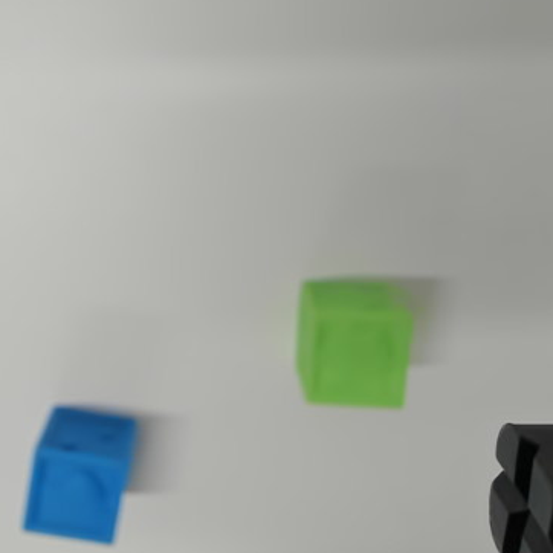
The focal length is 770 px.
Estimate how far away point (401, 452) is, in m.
0.49
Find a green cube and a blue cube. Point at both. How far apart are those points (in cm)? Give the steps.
Green cube: at (355, 341), depth ~ 42.5 cm
Blue cube: at (80, 472), depth ~ 45.0 cm
Difference across the image ~ 17.4 cm
Depth difference = 45.0 - 42.5 = 2.5 cm
Straight-line distance = sqrt(difference across the image**2 + depth difference**2) = sqrt(17.4**2 + 2.5**2) = 17.6 cm
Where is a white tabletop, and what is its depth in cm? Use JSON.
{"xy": [162, 97], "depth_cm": 43.8}
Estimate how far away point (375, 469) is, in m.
0.49
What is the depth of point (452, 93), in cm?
43.6
